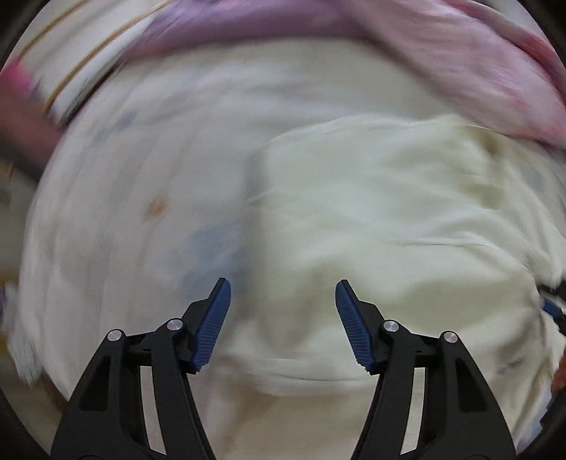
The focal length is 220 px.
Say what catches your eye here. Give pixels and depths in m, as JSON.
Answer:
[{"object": "pale printed bedsheet", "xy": [123, 184], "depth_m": 0.225}, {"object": "cream garment", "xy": [371, 218], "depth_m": 0.163}]

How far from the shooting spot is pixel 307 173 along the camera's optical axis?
18.0 centimetres

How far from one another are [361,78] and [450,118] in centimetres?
13.5

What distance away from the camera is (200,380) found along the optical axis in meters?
0.149

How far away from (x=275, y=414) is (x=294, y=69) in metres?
0.402

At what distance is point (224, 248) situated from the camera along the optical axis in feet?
0.601

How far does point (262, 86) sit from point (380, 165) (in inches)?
7.41

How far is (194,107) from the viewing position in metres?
0.250

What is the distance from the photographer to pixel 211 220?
0.193 metres

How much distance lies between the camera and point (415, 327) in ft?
0.436

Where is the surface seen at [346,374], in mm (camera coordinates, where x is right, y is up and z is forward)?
(48, -109, 132)

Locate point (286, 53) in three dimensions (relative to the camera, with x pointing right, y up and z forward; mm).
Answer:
(5, 290, 273)

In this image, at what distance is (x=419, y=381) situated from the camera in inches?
4.73

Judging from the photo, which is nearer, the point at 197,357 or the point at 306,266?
the point at 197,357

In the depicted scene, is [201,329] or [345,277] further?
[345,277]

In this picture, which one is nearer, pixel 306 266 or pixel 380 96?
pixel 306 266

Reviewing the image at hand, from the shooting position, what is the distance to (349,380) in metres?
0.130

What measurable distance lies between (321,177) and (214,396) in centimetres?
21.2
